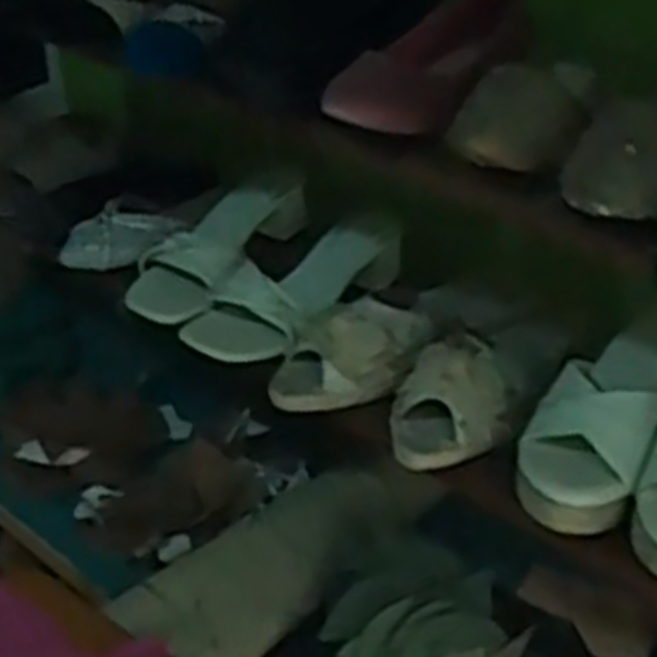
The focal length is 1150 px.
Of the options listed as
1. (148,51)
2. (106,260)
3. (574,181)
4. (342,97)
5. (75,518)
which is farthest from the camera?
(75,518)

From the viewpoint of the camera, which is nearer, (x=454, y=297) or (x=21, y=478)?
(x=454, y=297)

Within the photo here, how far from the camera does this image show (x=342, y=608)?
0.990 metres

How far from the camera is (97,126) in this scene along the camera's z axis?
1185mm

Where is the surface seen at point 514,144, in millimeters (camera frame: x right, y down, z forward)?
(115, -115, 719)

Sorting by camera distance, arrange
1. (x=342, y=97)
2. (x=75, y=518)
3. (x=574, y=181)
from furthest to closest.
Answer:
(x=75, y=518), (x=342, y=97), (x=574, y=181)

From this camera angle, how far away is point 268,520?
1.091m

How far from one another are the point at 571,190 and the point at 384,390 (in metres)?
0.274

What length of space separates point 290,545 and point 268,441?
16.9 cm

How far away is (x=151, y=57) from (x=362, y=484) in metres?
0.431

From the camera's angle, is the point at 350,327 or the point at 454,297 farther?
the point at 454,297

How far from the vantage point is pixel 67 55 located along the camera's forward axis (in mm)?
1039

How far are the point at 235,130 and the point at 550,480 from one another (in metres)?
0.494

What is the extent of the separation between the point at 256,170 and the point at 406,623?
1.535ft

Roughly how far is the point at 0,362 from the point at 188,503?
35.7 centimetres

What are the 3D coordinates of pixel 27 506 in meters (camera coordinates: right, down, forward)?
(-0.323, 0.192, 1.224)

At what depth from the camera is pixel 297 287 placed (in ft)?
3.330

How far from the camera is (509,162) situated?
0.722m

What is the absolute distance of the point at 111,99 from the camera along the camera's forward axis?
3.611ft

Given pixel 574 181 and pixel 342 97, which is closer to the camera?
pixel 574 181

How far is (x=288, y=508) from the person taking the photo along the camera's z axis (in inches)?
43.09

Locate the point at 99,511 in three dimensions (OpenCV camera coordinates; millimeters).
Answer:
(-239, 191, 1197)

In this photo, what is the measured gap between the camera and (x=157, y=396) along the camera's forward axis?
1.306 metres
